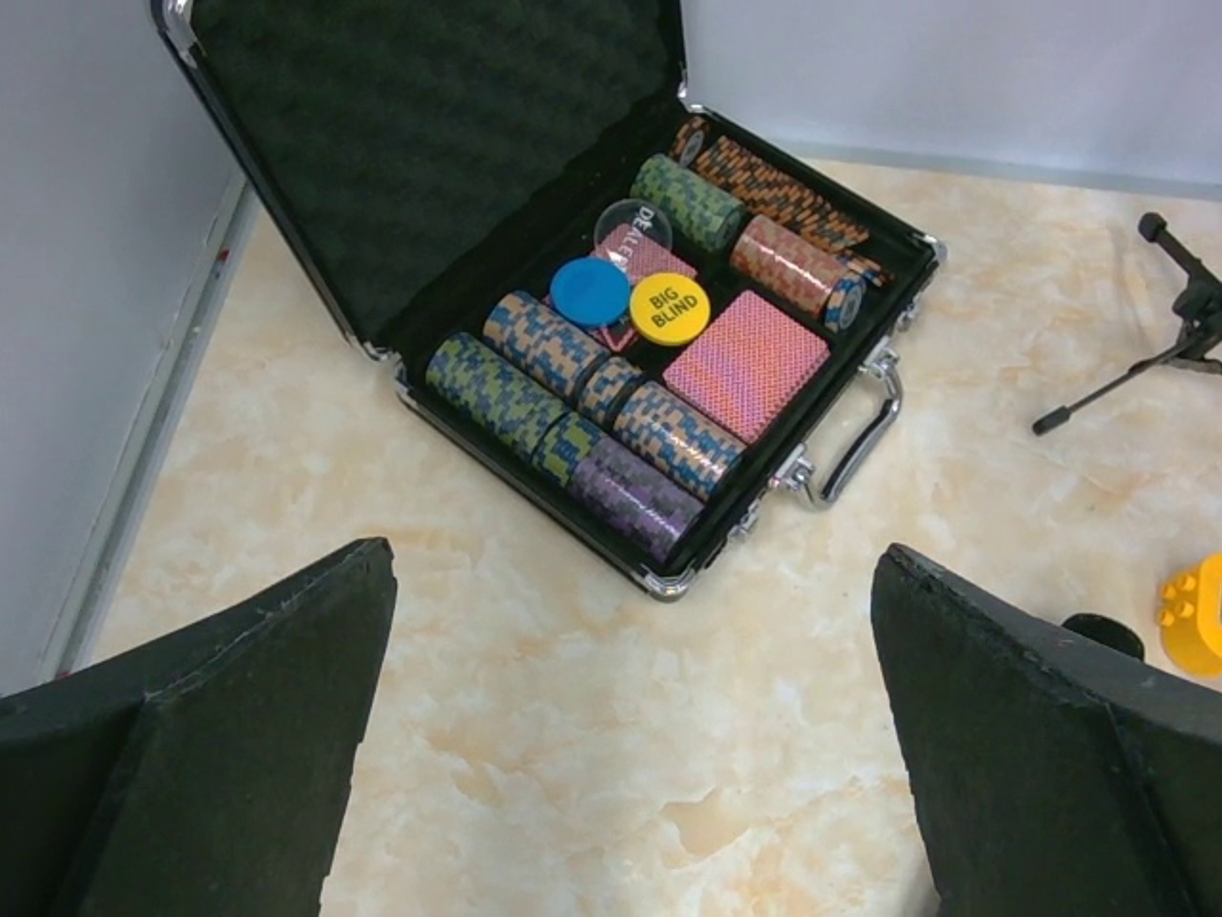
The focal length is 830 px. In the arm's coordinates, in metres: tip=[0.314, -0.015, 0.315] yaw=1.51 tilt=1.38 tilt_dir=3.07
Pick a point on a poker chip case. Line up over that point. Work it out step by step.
Poker chip case: pixel (440, 125)
Where the gripper would land: (597, 789)
Error right in the picture ≈ -0.092 m
Error up in the picture ≈ 0.313 m
Picture right, in the arm's axes = (cos(yaw), sin(yaw)) = (cos(1.51), sin(1.51)) = (0.061, 0.998)
Picture up, in the arm's axes = (-sin(yaw), cos(yaw)) = (-0.998, 0.061)
Move = error right · picture right + error up · picture up = -0.092 · (0.061, 0.998) + 0.313 · (-0.998, 0.061) = (-0.318, -0.073) m
Target = tip + move = (0.314, -0.015) + (-0.318, -0.073) = (-0.004, -0.088) m
Distance to move = √((-0.318)² + (-0.073)²) = 0.326 m
Lined up before the move (within 0.02 m)? 0.326 ≥ 0.02, so no
